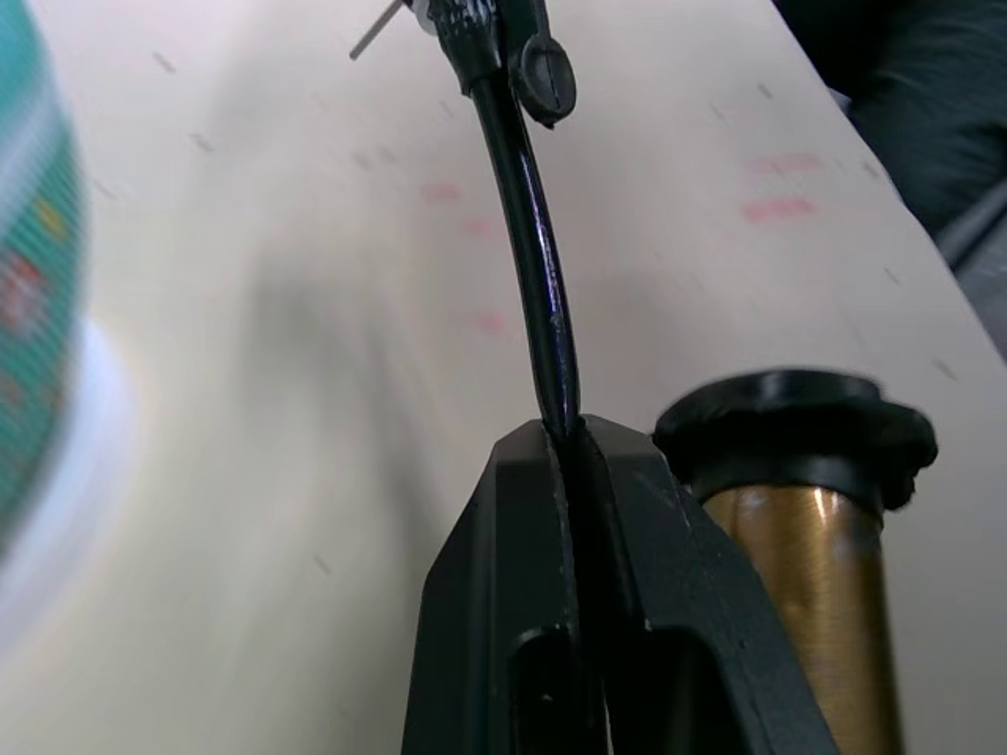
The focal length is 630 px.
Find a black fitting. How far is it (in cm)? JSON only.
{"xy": [781, 425], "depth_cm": 9.8}
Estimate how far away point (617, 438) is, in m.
0.087
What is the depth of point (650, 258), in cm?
16.8
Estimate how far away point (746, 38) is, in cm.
22.9
